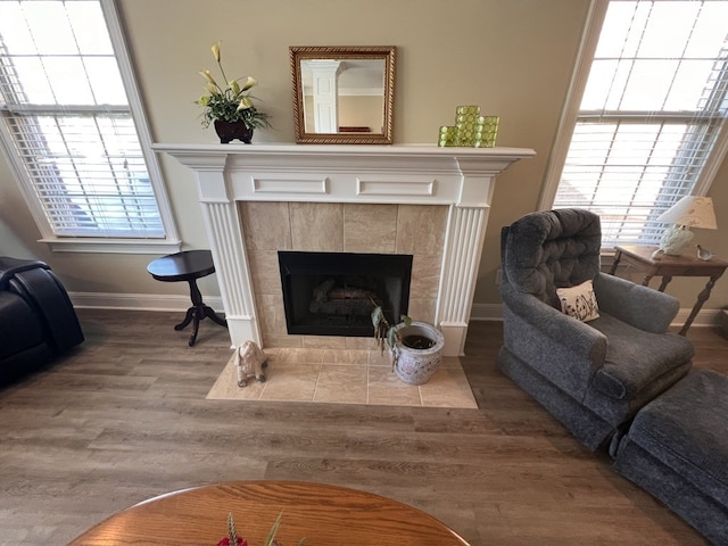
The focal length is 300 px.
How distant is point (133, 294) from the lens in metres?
2.57

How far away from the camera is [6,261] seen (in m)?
1.97

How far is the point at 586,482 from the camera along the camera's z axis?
1.37 metres

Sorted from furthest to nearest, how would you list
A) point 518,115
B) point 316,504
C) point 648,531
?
point 518,115 → point 648,531 → point 316,504

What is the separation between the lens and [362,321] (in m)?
2.17

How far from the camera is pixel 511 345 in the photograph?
71.6 inches

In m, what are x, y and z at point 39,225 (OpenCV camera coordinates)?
(-2.50, -0.36, 2.33)

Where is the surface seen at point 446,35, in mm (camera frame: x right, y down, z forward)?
(471, -1354, 1726)

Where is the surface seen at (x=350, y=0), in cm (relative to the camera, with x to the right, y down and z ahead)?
(-7, -151, 168)

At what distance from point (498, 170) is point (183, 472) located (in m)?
2.13

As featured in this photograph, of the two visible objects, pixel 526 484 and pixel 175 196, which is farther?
pixel 175 196

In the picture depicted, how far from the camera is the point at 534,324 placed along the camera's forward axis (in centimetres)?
158

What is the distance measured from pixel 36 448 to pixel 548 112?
11.0 feet

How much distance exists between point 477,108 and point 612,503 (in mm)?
1940

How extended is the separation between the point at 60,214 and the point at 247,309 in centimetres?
172

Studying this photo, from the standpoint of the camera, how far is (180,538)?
745 mm

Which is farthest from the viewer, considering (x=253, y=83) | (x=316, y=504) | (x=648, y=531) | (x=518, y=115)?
(x=518, y=115)

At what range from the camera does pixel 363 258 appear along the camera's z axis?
1903mm

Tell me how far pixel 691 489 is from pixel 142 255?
3430 millimetres

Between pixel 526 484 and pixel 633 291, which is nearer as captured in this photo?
pixel 526 484

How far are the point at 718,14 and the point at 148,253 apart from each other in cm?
401

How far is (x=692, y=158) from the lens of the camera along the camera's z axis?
6.59ft

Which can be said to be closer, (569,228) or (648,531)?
(648,531)
